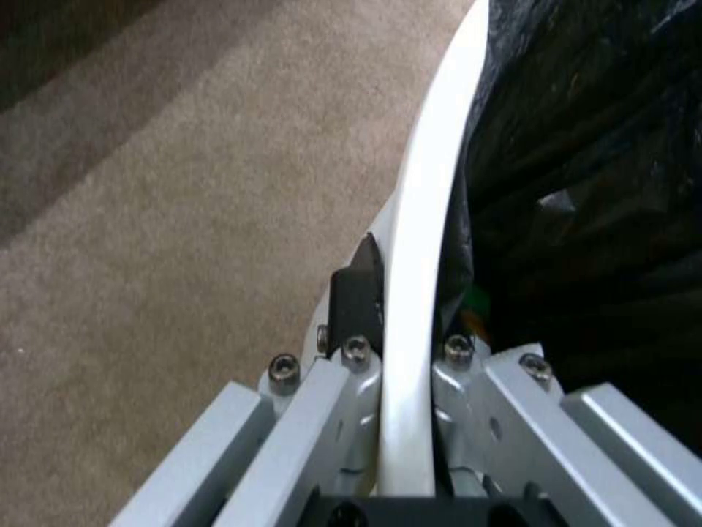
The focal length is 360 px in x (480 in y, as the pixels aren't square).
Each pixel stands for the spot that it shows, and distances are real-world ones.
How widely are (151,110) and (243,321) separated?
254 mm

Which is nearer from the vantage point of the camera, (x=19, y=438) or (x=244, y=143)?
(x=19, y=438)

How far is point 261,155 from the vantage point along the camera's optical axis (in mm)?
481

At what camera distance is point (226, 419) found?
2.90 inches

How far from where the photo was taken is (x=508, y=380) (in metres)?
0.080

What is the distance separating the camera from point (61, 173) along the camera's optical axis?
16.28 inches

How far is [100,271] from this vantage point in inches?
15.12

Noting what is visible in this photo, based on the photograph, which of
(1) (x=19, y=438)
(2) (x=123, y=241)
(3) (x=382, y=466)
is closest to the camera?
(3) (x=382, y=466)

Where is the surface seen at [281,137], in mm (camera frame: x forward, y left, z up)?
(498, 93, 127)

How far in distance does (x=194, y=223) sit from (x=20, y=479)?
0.764 feet

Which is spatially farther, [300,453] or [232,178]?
[232,178]

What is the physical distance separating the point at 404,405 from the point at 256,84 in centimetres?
50.6

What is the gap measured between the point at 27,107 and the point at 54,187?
99mm

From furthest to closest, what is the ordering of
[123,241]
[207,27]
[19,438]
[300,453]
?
[207,27]
[123,241]
[19,438]
[300,453]

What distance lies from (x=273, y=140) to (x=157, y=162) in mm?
146

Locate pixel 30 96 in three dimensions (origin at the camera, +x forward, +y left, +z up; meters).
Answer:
(0.440, 0.389, 0.150)

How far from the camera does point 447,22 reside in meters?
0.680

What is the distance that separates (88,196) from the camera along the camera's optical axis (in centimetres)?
41.1

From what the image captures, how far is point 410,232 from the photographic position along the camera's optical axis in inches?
3.82

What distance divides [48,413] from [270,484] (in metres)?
0.384

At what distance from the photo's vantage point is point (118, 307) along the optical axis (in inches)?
14.79

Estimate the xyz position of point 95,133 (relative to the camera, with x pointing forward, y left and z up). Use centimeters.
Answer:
(44.0, 31.1, 11.7)

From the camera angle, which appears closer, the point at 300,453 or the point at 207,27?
the point at 300,453
